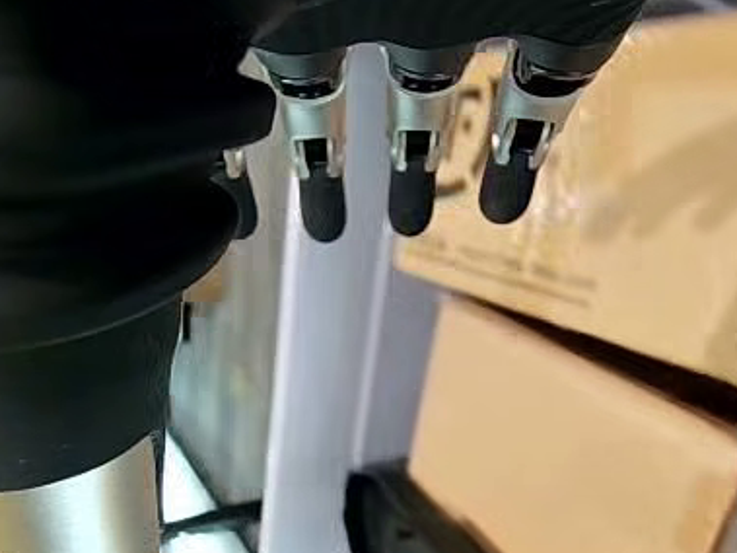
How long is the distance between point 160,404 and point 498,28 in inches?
2.69

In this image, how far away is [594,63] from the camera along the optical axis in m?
0.112

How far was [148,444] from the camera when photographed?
0.248 feet

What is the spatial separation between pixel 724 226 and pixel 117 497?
0.776 ft

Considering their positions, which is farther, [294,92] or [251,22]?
[294,92]

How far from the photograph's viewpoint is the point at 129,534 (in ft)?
0.256

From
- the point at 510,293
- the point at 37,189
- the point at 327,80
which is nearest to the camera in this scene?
the point at 37,189

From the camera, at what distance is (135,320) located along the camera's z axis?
61mm

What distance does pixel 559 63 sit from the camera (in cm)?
11.0

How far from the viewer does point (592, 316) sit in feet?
0.948

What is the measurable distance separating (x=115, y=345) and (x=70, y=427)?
0.011m

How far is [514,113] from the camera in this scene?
144mm

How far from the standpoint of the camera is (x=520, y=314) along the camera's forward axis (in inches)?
13.38

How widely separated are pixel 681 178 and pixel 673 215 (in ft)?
0.048

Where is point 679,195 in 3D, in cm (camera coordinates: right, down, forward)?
(12.5, -3.2, 25.1)

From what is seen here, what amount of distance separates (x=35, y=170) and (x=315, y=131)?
0.377 ft

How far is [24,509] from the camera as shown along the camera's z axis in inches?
2.68

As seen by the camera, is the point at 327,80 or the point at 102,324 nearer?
the point at 102,324

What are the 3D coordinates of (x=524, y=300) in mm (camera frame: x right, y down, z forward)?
(83, 13, 325)

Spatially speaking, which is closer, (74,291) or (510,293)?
(74,291)

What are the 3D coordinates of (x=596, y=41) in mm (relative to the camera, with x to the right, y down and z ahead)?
(35, -36, 99)

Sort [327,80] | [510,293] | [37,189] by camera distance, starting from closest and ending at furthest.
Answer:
1. [37,189]
2. [327,80]
3. [510,293]
